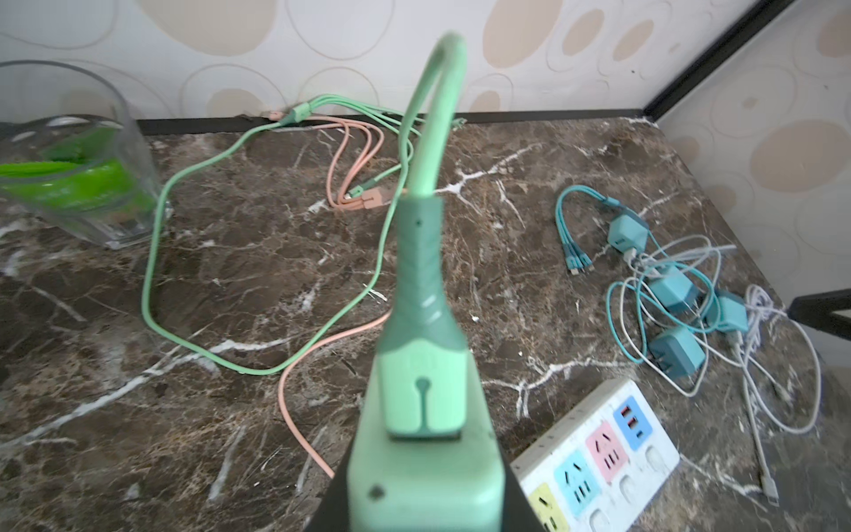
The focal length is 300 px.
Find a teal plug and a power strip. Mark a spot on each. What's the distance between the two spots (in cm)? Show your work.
Teal plug: at (627, 228), depth ~ 38.9 cm
Power strip: at (592, 471), depth ~ 24.6 cm
Gap across the image ~ 24.3 cm
Depth gap = 38.9 - 24.6 = 14.3 cm
Total distance = sqrt(gap across the image**2 + depth gap**2) = sqrt(24.3**2 + 14.3**2) = 28.2 cm
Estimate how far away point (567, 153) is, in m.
0.457
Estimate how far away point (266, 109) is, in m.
0.340
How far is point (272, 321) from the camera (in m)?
0.246
